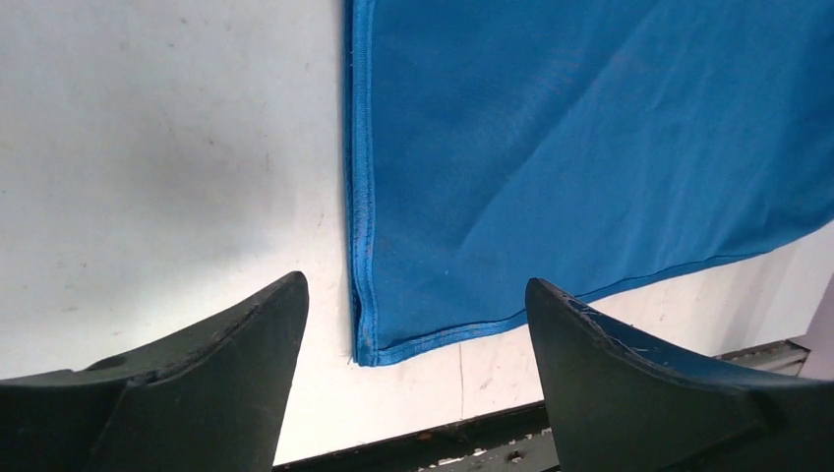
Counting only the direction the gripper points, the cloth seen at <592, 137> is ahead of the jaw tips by 5 inches.
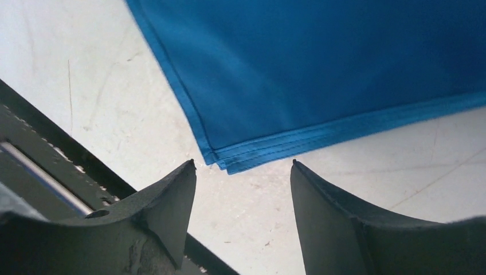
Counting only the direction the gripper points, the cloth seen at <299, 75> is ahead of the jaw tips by 2 inches.
